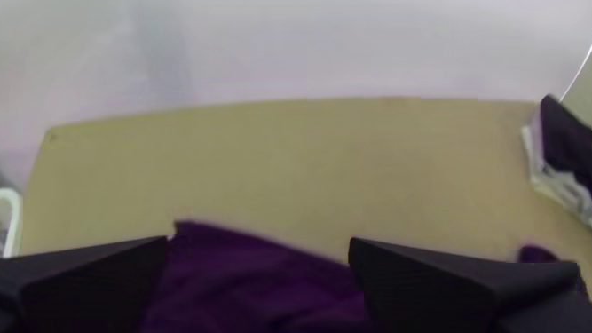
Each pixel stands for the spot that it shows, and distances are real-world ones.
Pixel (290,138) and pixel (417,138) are 20.3 cm apart.
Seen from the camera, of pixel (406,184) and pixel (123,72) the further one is pixel (123,72).
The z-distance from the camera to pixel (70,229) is 29.9 cm.
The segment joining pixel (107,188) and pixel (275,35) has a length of 37.2 cm.
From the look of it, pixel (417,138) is 45.6 cm from the camera.
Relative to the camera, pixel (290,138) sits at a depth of 42.4 cm.
